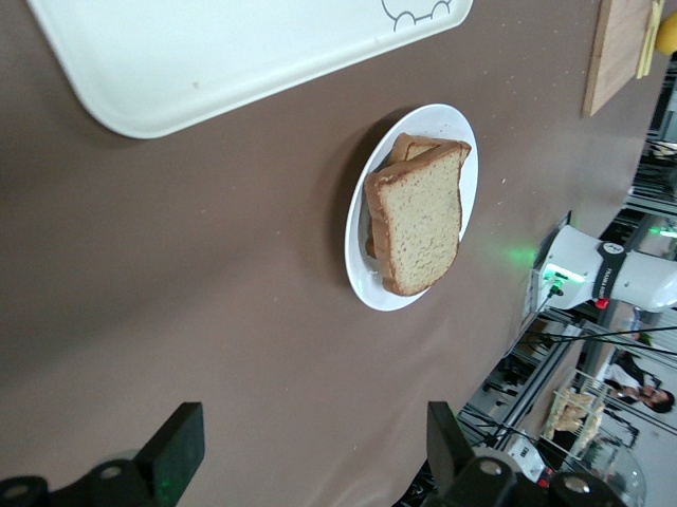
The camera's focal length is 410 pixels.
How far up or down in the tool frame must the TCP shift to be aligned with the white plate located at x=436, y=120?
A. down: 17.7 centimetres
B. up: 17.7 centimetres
B.
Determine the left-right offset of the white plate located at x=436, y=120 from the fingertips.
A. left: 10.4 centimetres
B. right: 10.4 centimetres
B.
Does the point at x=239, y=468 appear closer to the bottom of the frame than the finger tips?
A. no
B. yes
B.
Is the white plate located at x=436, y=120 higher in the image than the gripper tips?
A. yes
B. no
A.
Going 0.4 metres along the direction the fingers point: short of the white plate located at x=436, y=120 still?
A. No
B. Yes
A.
